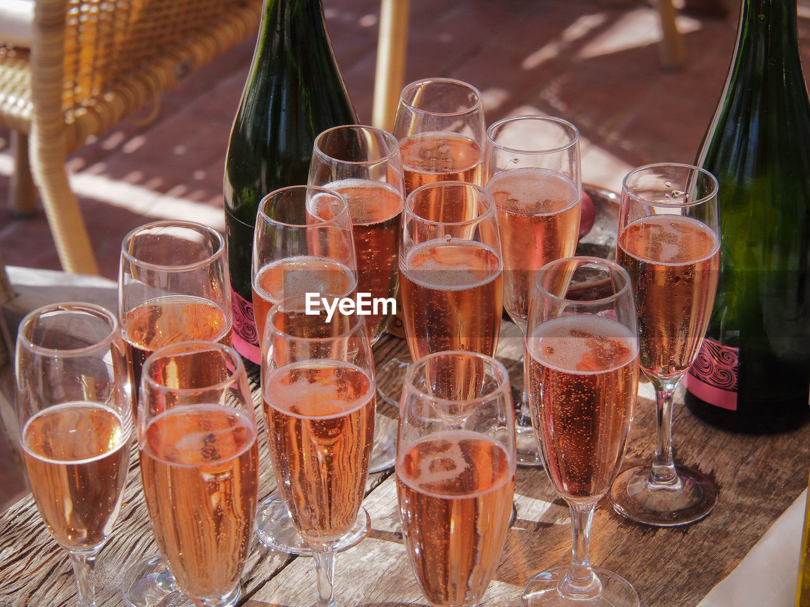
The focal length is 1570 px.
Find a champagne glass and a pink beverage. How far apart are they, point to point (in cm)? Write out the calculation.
Champagne glass: pixel (300, 269), depth ≈ 84.8 cm
Pink beverage: pixel (202, 494), depth ≈ 71.3 cm
Offset across the image ≈ 11.1 cm
Depth offset = 84.8 − 71.3 = 13.5 cm
Distance = √(offset across the image² + depth offset²) = √(11.1² + 13.5²) = 17.5 cm
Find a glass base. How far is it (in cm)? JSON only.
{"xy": [289, 536], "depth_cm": 83.8}
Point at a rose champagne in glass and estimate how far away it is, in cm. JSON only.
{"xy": [669, 322], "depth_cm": 81.7}
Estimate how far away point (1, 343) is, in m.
1.25
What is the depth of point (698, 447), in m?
0.90
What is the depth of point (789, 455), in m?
0.88
